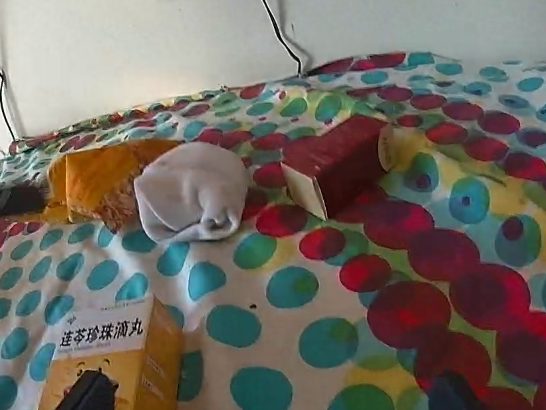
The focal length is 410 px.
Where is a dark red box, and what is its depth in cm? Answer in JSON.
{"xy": [340, 169], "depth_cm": 20.1}
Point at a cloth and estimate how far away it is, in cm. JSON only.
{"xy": [406, 309], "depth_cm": 16.2}
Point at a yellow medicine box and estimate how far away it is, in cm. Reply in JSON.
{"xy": [127, 389], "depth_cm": 13.6}
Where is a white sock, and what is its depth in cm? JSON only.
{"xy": [193, 196], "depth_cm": 20.7}
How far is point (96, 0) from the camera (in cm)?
32.6
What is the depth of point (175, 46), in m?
0.359
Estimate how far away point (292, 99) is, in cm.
31.8
